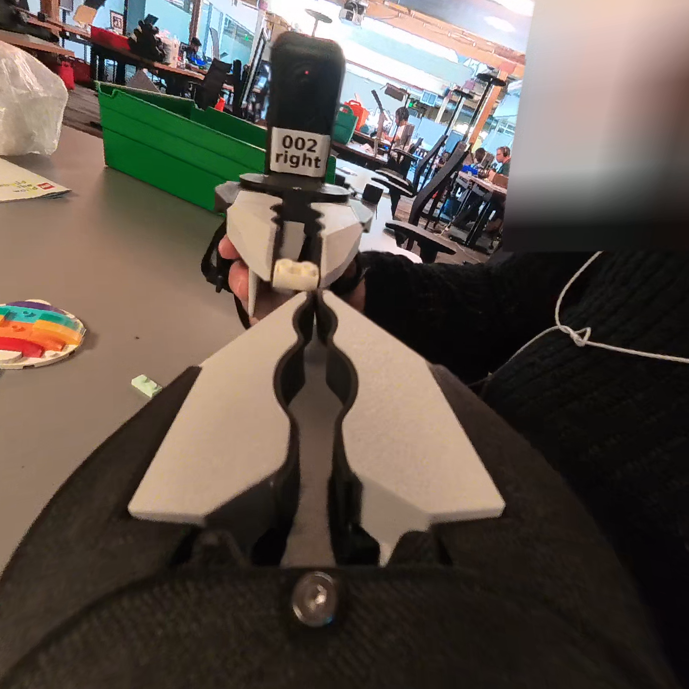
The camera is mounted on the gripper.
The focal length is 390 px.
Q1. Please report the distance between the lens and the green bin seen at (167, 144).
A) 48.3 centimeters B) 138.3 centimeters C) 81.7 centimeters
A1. A

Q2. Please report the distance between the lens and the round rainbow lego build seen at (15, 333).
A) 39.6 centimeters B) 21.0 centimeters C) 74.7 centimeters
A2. B

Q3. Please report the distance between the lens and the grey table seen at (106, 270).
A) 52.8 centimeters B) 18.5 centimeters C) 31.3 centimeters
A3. C

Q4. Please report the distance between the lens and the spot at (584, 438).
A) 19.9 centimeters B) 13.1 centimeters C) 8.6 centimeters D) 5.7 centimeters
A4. A

